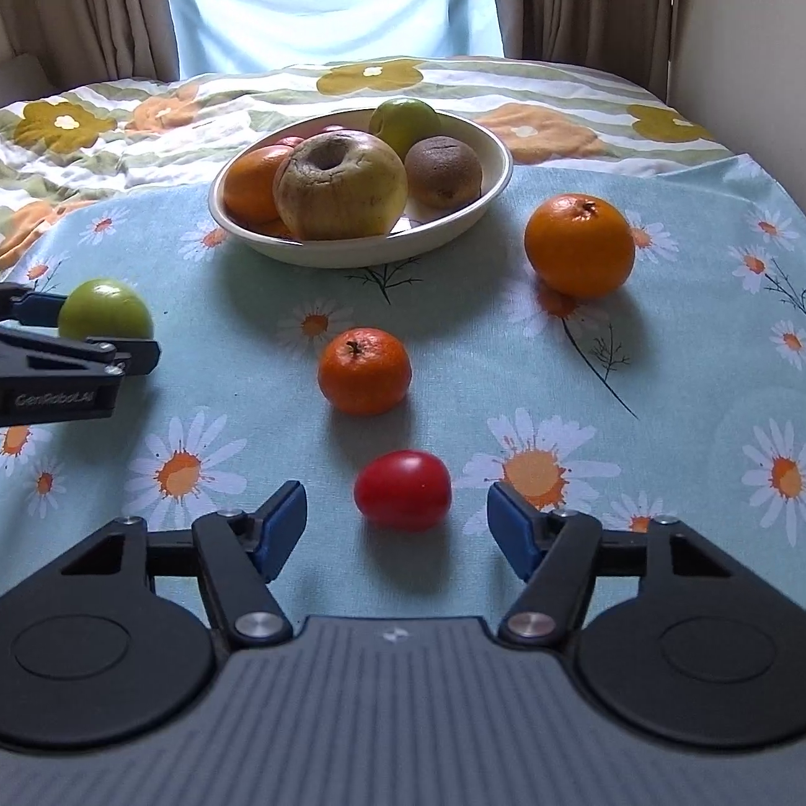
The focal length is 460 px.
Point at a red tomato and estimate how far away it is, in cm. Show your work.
Location: (401, 489)
Endpoints: (353, 490), (451, 490)
Apparent size = 451 − 353 = 98 px
True size ≈ 3.5 cm
Depth = focal length × true size / apparent size = 460 × 3.5 / 98 = 16.4 cm
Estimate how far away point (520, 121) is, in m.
0.75
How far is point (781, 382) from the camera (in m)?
0.19
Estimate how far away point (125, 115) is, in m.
1.01
